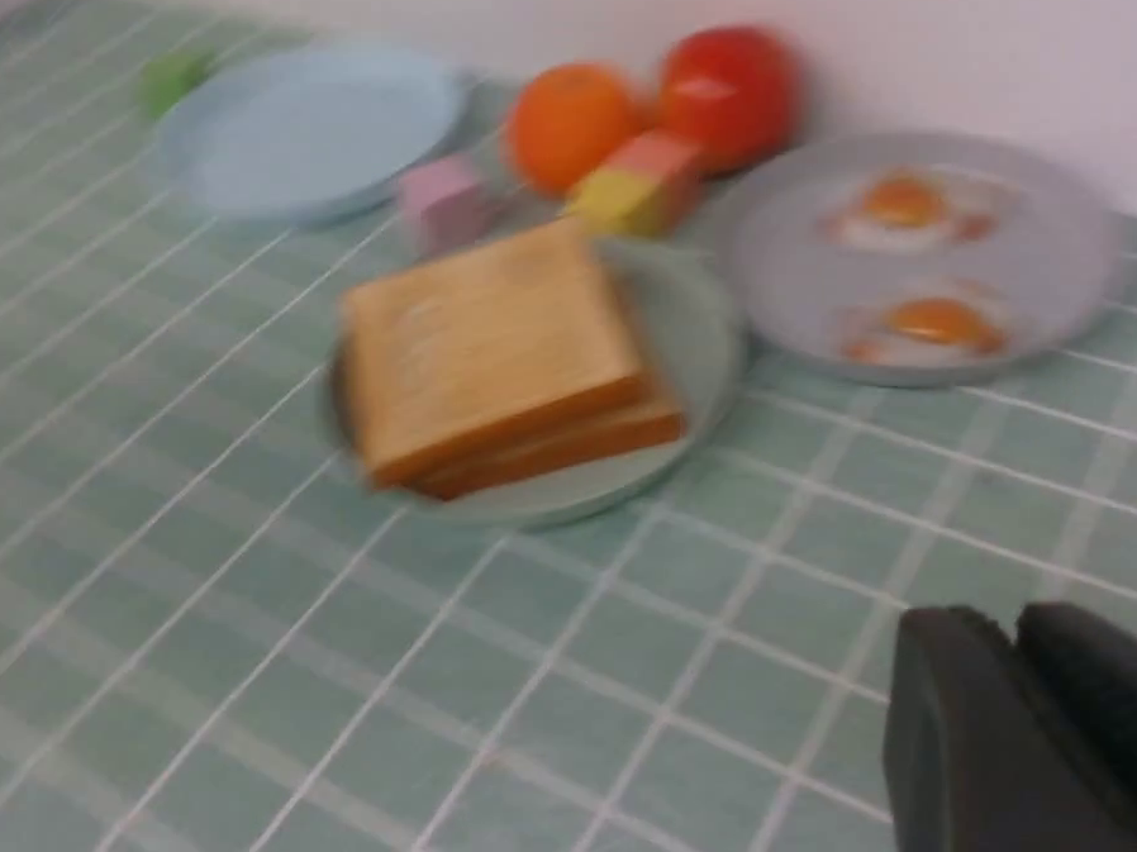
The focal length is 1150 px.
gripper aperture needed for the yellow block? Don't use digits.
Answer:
five centimetres
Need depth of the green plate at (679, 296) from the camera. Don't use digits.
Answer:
fifty-four centimetres
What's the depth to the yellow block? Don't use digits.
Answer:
fifty-seven centimetres
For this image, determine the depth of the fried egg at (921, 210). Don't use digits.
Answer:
fifty-seven centimetres
